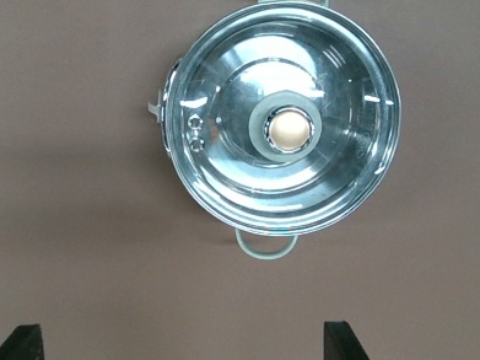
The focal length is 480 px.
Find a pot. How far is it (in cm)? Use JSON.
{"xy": [284, 129], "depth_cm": 43.5}
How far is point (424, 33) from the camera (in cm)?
59.8
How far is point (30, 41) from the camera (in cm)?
60.0
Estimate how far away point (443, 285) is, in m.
0.660
